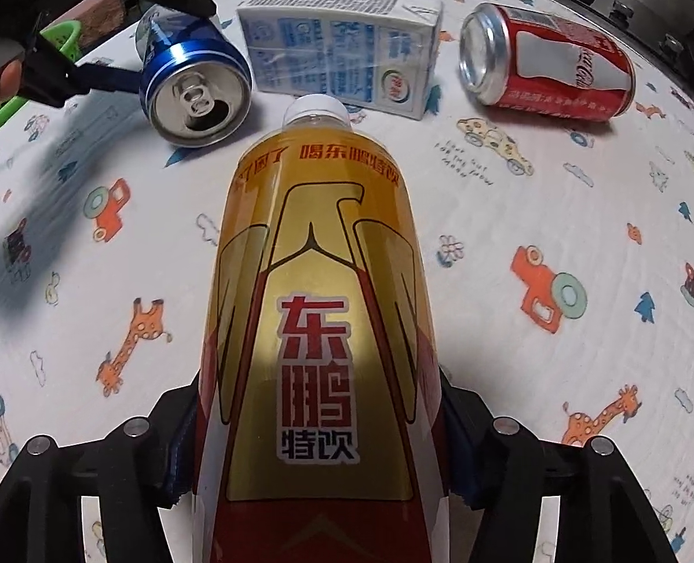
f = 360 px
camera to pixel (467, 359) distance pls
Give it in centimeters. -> Roughly 13.8 centimeters.
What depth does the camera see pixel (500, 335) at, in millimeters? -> Roughly 142 millimeters.
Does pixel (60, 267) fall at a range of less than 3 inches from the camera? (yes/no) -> no
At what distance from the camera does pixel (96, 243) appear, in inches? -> It's roughly 6.4 inches from the lens.
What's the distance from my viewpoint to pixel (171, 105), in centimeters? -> Roughly 14.6 centimeters.
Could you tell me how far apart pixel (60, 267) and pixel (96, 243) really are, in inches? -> Looks like 1.2 inches.
